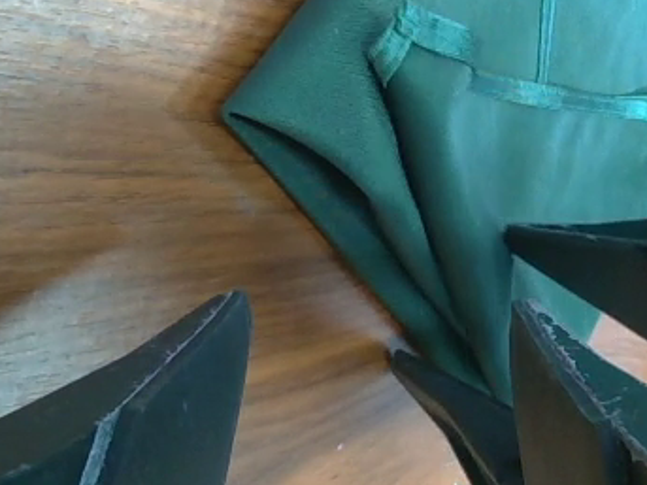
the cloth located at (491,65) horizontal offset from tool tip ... Right 34 millimetres.
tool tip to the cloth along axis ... 120 millimetres.
